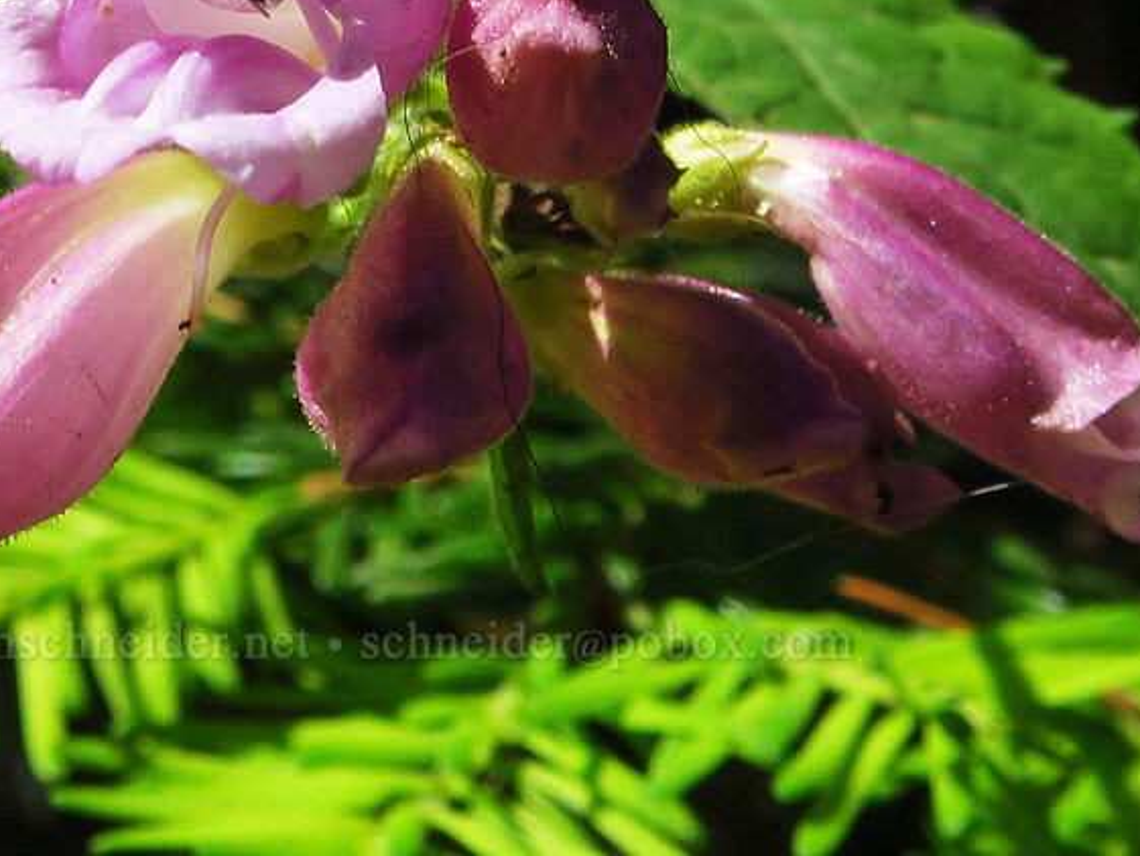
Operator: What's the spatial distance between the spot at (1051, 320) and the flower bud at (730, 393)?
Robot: They're about 0.018 meters apart.
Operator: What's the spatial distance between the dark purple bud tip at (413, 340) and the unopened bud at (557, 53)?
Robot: They're about 0.015 meters apart.
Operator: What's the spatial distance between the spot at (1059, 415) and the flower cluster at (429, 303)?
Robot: They're about 0.034 meters apart.
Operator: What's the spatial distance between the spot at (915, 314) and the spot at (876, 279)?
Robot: They're about 0.003 meters apart.
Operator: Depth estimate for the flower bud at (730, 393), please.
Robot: It's about 0.142 meters away.
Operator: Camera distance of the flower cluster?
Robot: Around 0.137 meters.
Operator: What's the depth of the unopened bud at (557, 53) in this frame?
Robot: 0.135 meters.
